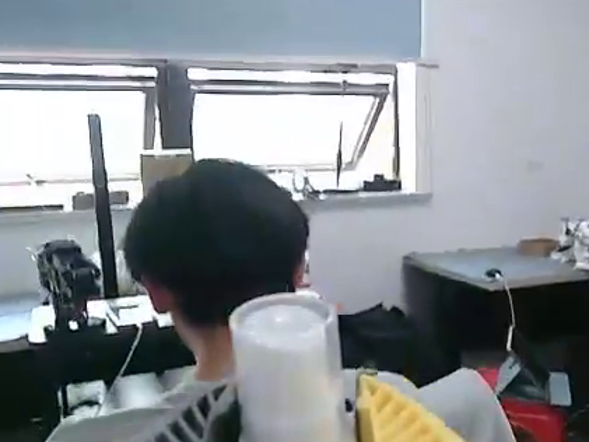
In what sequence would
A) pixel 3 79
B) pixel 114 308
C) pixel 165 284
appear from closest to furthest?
pixel 165 284
pixel 114 308
pixel 3 79

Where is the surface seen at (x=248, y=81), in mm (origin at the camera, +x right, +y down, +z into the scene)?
(-161, -486, 2255)

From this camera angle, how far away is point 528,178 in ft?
8.78

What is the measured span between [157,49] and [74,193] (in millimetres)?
554

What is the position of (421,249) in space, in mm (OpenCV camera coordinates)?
(524, 118, 2578)

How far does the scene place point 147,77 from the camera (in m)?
2.19

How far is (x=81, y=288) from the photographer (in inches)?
42.66

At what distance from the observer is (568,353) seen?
84.65 inches

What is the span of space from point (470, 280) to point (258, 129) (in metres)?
0.94

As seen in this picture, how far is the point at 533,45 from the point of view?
2.61 metres

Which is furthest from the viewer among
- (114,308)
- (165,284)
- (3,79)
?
(3,79)

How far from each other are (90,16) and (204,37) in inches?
14.18

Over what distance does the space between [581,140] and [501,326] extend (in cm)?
93.4

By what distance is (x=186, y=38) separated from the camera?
214.7cm

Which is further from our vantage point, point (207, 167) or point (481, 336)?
point (481, 336)

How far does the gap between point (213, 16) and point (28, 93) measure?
2.133 feet

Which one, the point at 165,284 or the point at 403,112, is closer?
the point at 165,284

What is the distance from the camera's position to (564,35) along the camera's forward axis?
2.64 meters

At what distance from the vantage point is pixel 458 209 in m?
2.60

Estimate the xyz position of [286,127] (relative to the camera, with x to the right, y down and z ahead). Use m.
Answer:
(-0.031, -0.348, 2.395)

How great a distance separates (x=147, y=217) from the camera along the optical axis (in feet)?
2.13

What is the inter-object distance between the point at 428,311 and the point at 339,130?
2.738 ft

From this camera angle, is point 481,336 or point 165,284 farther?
point 481,336
